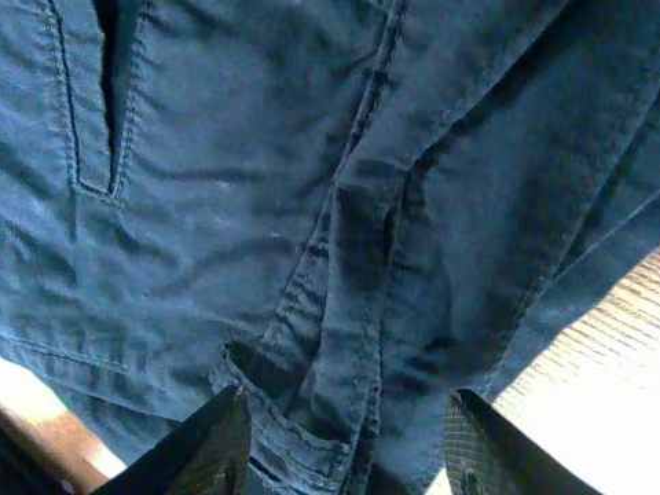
- the point at (x=402, y=363) observed depth: 117 mm
- the point at (x=363, y=63) observed depth: 94 mm
- the point at (x=553, y=387) depth (from camera): 113 mm
- nearer item, the point at (x=29, y=443) vs the point at (x=557, y=175): the point at (x=557, y=175)
- line length the point at (x=557, y=175) to the point at (x=169, y=354): 130 mm
- depth to the point at (x=332, y=308): 113 mm
